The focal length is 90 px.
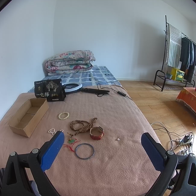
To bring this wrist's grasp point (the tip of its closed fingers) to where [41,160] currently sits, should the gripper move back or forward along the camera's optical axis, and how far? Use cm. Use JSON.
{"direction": "back", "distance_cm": 7.1}

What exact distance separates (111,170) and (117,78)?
1871mm

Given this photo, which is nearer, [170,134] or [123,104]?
[123,104]

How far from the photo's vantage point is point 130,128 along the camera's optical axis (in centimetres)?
38.7

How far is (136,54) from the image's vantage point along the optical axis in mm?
1683

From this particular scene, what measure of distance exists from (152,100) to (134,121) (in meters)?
1.036

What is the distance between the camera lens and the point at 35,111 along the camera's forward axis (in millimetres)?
486

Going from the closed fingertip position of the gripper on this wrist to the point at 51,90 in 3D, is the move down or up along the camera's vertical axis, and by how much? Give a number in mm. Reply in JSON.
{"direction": "up", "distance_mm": 102}

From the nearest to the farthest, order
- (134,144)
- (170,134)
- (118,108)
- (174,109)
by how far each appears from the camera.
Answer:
(134,144)
(118,108)
(170,134)
(174,109)

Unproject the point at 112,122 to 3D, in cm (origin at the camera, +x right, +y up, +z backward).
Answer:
(7.0, -11.7, -42.7)

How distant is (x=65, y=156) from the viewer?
0.882 ft

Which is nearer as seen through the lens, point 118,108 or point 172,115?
point 118,108

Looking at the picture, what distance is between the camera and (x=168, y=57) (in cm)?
132.7

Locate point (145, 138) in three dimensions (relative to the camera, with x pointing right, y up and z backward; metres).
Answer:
(0.054, -0.045, -0.088)

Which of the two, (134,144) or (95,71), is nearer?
(134,144)

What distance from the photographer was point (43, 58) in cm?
114.0

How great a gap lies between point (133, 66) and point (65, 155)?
198.1cm

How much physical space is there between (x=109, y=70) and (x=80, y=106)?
146.5cm

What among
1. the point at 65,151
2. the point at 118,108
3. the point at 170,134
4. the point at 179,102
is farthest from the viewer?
the point at 179,102

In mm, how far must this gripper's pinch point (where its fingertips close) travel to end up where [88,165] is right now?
216

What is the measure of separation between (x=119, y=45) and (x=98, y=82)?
46.14 inches

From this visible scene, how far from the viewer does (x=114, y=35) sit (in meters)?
1.473

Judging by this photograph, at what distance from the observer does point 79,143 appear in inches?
12.77

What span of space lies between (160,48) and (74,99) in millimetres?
2230

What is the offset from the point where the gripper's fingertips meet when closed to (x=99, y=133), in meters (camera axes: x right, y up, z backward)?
(0.002, -0.103, -0.244)

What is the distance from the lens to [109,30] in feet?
4.641

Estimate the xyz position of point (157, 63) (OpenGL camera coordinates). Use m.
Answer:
(1.389, 0.846, -1.771)
